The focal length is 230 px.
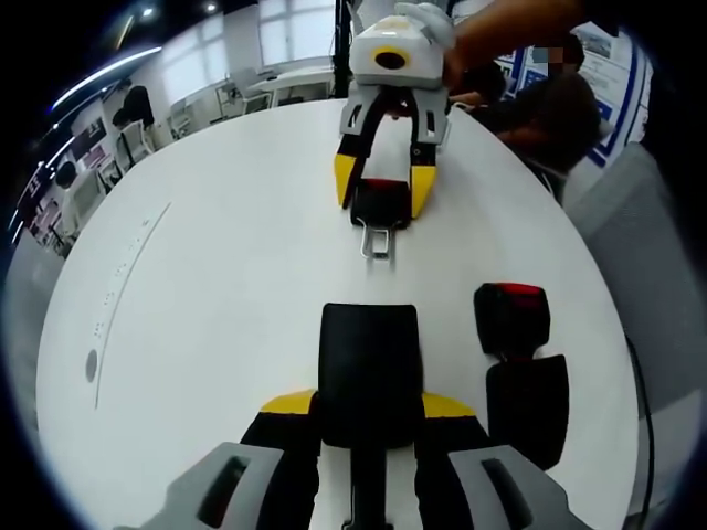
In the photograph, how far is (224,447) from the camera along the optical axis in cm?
5.0

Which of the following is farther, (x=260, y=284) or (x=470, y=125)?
(x=470, y=125)

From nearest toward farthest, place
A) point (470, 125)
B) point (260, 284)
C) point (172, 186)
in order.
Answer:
point (260, 284) → point (172, 186) → point (470, 125)

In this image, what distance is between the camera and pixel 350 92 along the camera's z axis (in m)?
0.166

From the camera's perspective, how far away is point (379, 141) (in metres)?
0.298

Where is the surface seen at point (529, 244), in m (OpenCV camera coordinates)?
(0.164, -0.036, 0.188)

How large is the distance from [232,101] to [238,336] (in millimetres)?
4294

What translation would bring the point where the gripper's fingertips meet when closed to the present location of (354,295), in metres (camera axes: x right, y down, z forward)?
(-0.010, -0.049, 0.044)

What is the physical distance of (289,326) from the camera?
14.7 cm

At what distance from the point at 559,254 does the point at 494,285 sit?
0.138 metres

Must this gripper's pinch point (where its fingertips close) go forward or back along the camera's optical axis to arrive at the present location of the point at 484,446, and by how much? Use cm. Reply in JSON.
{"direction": "back", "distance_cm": 6.1}

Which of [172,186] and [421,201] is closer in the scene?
[421,201]

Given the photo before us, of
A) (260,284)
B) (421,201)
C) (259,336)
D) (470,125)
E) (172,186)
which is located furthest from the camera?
(470,125)

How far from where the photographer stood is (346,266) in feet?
0.567

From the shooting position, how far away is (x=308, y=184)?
23.4 centimetres

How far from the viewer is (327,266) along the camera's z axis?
17.3cm

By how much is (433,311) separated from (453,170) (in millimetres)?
200

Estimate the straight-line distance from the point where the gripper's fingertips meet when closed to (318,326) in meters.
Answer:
0.054

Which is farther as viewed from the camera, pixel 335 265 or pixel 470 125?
pixel 470 125

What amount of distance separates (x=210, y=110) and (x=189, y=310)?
4407 millimetres

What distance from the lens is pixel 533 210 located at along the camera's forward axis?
0.219 meters

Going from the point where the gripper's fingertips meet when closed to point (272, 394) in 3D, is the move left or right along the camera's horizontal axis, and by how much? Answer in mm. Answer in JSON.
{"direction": "left", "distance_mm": 59}

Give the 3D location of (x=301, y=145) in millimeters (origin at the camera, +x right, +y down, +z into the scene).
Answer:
(-95, -204, 300)

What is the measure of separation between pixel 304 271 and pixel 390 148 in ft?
0.736

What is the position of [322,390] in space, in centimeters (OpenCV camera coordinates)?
(-1.9, 4.9, 9.6)

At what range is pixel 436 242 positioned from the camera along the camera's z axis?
18.6 cm

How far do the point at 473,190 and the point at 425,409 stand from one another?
236 millimetres
